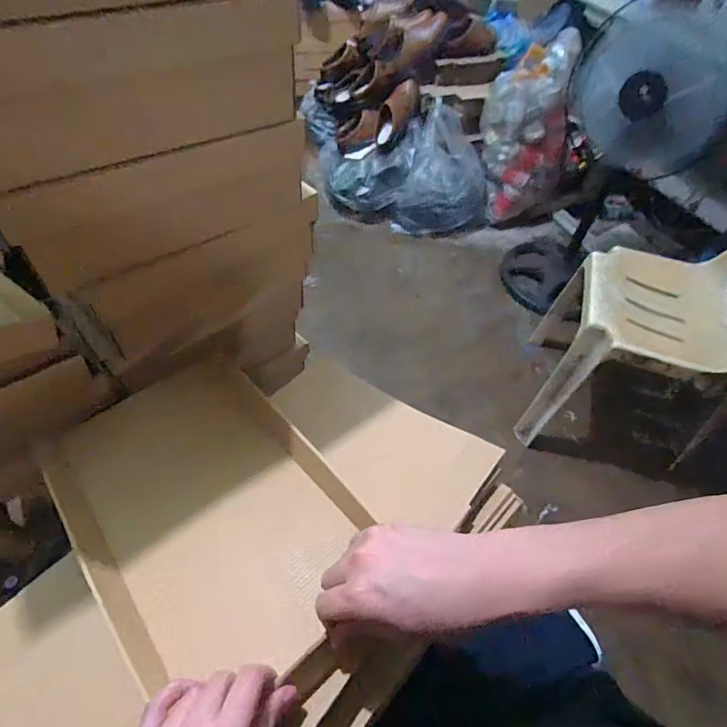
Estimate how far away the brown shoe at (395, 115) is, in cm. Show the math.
Opposite edges: (417, 82), (375, 146)
Real size across the line of sight ≈ 28.6 cm
Size in the image = √((417 - 375)² + (146 - 82)²) = 77 px
Focal length ≈ 460 px
Depth = focal length · real size / size in the image = 460 · 28.6 / 77 = 170.9 cm
